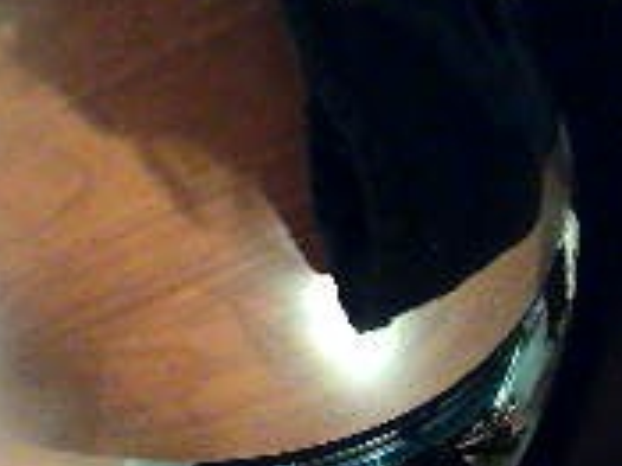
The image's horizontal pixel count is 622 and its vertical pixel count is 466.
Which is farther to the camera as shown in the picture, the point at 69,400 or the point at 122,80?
the point at 69,400

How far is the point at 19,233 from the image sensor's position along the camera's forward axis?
0.07 m

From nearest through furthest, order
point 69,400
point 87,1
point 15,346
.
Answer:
point 87,1
point 15,346
point 69,400

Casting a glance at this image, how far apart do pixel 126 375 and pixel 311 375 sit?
9.2 centimetres

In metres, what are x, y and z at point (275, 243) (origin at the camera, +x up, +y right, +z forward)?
(-0.004, -0.013, 0.104)

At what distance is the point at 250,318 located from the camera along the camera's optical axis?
0.11 m

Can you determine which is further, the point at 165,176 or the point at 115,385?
the point at 115,385

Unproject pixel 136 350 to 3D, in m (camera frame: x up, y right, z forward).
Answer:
(-0.057, -0.071, 0.101)

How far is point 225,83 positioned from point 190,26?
23mm

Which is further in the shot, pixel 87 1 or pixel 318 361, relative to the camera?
pixel 318 361

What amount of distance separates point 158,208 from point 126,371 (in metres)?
0.09

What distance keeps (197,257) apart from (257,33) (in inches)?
3.23

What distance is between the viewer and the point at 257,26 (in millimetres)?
81

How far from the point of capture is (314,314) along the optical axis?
12.0cm

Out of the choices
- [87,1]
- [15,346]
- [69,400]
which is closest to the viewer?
[87,1]

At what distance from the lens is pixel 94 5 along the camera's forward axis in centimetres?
5.6

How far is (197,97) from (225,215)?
42mm

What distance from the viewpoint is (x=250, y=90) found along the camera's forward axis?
0.09 m

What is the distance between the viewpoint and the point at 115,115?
0.07m

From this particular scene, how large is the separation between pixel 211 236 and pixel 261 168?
1.16 inches

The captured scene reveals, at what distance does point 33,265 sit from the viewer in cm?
7.1

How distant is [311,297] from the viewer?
0.12 metres

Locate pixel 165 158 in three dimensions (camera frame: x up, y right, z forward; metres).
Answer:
(0.026, -0.046, 0.081)
